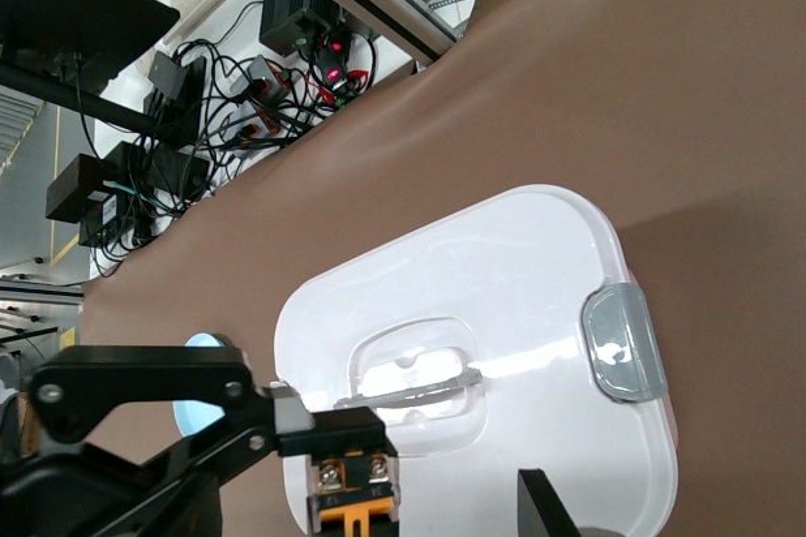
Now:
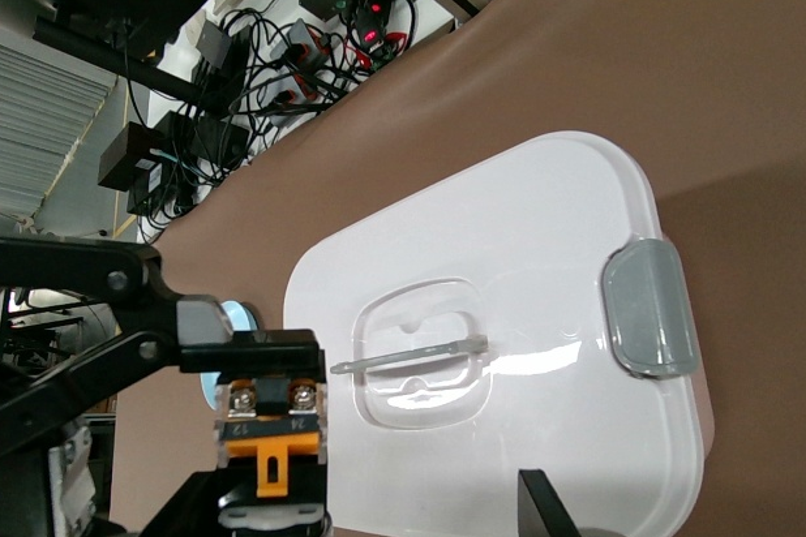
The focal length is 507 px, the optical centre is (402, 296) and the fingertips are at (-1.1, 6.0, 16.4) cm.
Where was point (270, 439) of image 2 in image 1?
[354, 505]
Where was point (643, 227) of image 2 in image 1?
[613, 270]
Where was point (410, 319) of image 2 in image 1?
[404, 355]
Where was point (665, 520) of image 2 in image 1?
[653, 519]
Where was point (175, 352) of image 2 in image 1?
[275, 441]
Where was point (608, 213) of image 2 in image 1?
[583, 259]
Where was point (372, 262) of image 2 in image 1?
[363, 302]
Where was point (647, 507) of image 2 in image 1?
[637, 508]
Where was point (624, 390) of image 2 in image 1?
[607, 413]
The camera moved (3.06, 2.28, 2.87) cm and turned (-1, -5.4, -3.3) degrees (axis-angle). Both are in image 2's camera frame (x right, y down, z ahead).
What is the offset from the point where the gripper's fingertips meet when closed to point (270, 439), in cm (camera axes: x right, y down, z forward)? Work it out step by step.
In image 1: (354, 505)
Lens distortion: small
With the camera's turn undone = (354, 505) rotated by (1, 5.4, 3.3) degrees = (391, 492)
Shift in x = 391 - 270 = 121 px
Pixels from centre = 391 - 402 = -11 px
Depth = (focal length * move right - pixels from centre * move ahead) / shift = (507 * 3.06 - (-11) * 2.87) / 121 = (1551.42 - (-31.57)) / 121 = 1582.99 / 121 = 13.1 cm
Right of the camera = (x - centre x) * depth / focal length = (270 - 402) * 13.1 / 507 = -3.4 cm
Down from the camera = (y - centre y) * depth / focal length = (439 - 296) * 13.1 / 507 = 3.7 cm
Offset = (right, down, depth) - fingertips = (-3.4, 3.7, 13.1) - (-1.1, 6.0, 16.4) = (-2.3, -2.3, -3.3) cm
Is that point where the fingertips would close? no
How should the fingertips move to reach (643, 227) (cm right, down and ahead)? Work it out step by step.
In image 1: (613, 270)
Lens distortion: small
With the camera's turn undone = (613, 270) rotated by (1, 5.4, 3.3) degrees = (673, 274)
Shift in y = 274 - 227 = 47 px
Pixels from centre = 274 - 296 = -22 px
Depth = (focal length * move down - pixels from centre * move ahead) / shift = (507 * 2.28 - (-22) * 2.87) / 47 = (1155.96 - (-63.14)) / 47 = 1219.1 / 47 = 25.9 cm
Right of the camera ≈ 12.5 cm
Down from the camera ≈ -3.6 cm
Offset = (right, down, depth) - fingertips = (12.5, -3.6, 25.9) - (-1.1, 6.0, 16.4) = (13.6, -9.6, 9.5) cm
Is that point where the fingertips would close? no
